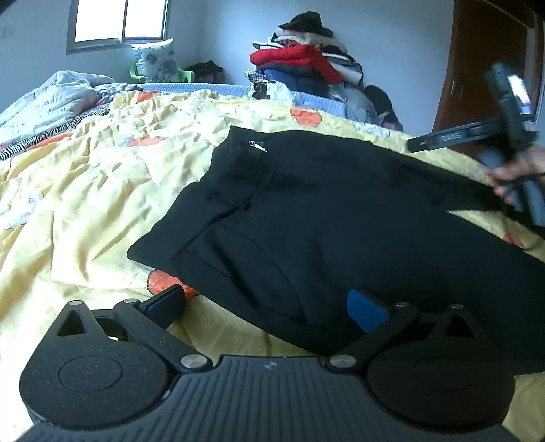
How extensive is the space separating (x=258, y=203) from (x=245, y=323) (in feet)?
0.387

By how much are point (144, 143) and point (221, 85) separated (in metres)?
0.812

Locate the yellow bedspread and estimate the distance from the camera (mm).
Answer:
(85, 190), 217 mm

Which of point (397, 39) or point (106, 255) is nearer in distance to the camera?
point (106, 255)

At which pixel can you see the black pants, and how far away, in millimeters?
[324,211], 217 millimeters

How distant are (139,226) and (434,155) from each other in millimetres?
611

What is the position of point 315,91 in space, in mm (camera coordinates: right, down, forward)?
(325, -972, 1591)

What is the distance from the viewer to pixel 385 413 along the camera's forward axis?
3.8 cm

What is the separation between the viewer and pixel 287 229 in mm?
196

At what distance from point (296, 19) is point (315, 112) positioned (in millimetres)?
1663

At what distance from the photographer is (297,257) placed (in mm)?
172

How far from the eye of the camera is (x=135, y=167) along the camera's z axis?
0.873 ft

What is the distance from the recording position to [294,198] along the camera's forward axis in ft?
0.755

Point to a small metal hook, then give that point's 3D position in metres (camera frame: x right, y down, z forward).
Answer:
[257,146], at (-0.017, -0.110, 0.326)

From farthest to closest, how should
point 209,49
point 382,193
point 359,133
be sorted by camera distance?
point 209,49, point 359,133, point 382,193

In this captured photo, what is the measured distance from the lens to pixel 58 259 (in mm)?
143

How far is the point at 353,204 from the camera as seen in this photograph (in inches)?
9.02

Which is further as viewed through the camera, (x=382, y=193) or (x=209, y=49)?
(x=209, y=49)

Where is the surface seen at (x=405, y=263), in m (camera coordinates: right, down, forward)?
(0.103, 0.027, 0.172)

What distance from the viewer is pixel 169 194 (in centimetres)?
23.0
